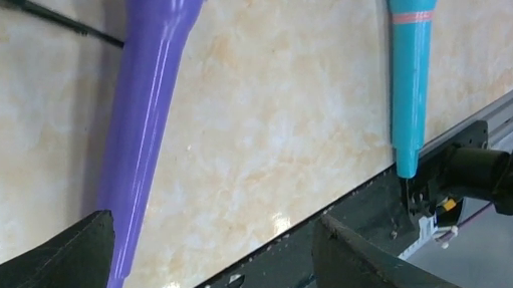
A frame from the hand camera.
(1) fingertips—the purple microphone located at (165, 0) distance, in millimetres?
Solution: roughly 139 millimetres
